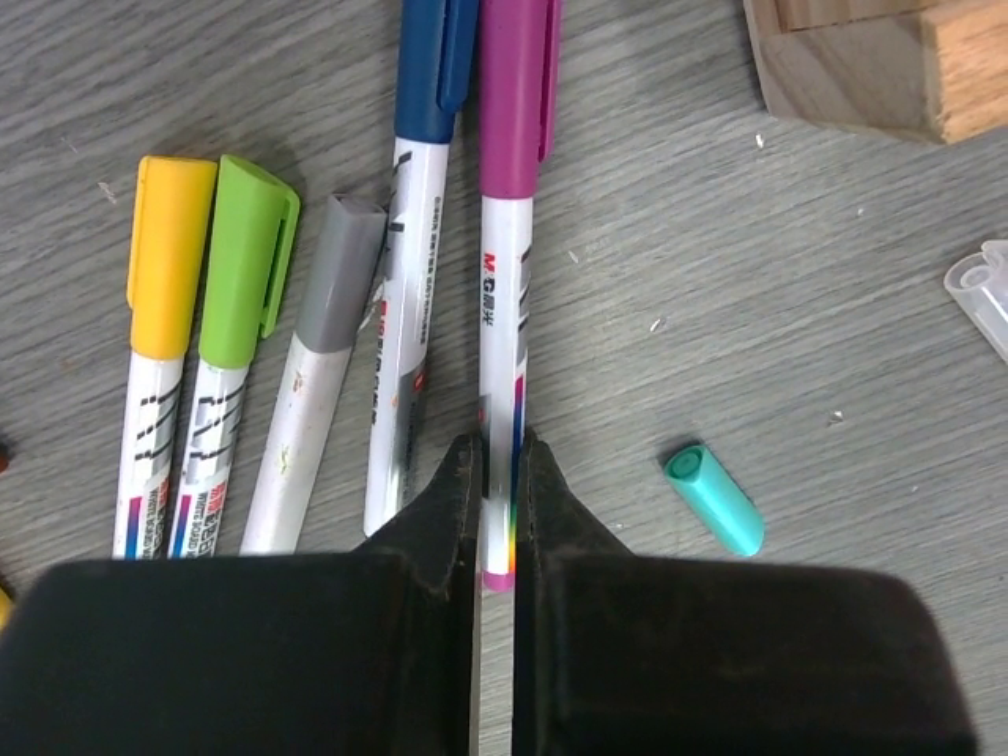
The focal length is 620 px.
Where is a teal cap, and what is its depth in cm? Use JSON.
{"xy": [695, 473], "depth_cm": 14.5}
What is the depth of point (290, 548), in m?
0.158
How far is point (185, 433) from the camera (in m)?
0.145
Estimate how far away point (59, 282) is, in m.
0.129
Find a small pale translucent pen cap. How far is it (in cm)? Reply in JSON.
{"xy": [978, 279], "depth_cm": 13.1}
